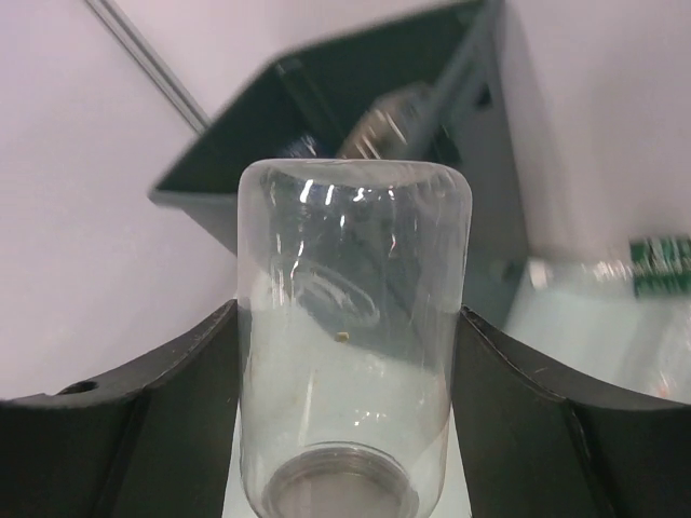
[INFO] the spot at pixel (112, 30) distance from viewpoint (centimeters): 65.8
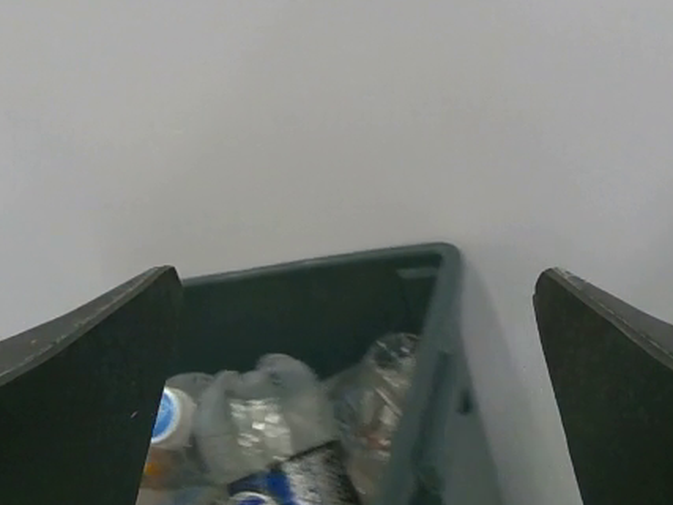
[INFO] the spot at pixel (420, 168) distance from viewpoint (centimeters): 38.4
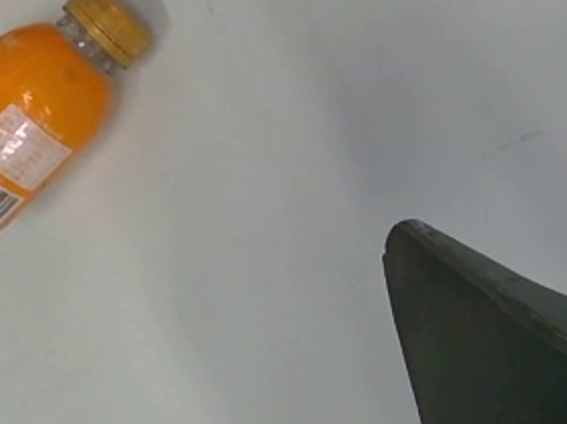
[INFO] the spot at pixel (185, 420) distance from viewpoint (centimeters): 36.4
